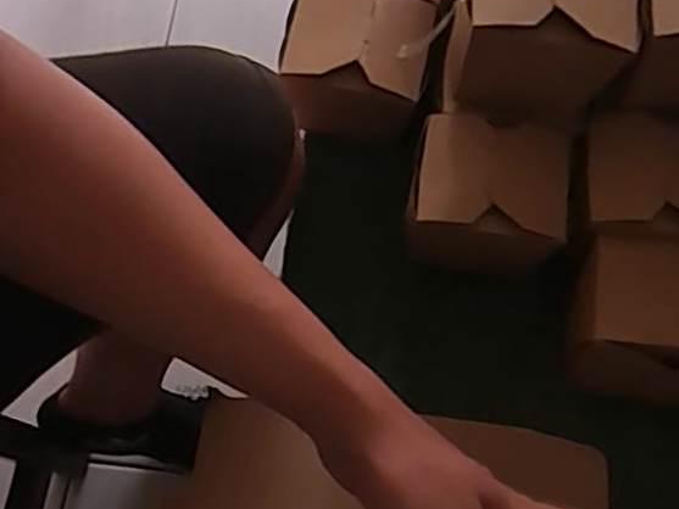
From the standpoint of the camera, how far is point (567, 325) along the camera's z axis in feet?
1.835

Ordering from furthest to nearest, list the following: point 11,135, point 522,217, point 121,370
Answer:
point 121,370 → point 522,217 → point 11,135

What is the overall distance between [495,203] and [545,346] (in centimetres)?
12.6

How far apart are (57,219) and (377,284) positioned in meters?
0.273

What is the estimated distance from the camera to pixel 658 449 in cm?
53.5

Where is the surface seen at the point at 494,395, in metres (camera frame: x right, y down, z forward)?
(0.114, 0.104, 0.573)

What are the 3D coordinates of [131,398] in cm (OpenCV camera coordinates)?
(-21.6, 15.0, 79.2)

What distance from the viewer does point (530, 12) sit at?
0.455m

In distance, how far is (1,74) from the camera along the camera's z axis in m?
0.351

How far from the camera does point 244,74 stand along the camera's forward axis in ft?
1.597

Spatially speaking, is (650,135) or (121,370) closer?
(650,135)

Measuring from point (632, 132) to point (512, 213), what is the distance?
4.00 inches

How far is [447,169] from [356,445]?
0.694 ft

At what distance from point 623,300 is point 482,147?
14.5 cm

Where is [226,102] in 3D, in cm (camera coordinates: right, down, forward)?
(-7.0, -9.3, 48.7)

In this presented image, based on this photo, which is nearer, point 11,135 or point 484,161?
point 11,135

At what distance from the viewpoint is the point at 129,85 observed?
483mm

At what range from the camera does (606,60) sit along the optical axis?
0.471 m

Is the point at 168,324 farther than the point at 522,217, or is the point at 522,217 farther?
the point at 522,217

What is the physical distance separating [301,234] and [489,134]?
153 millimetres

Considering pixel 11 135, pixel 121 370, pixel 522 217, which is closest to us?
pixel 11 135

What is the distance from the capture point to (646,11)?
478mm

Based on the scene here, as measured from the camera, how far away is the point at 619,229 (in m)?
0.517
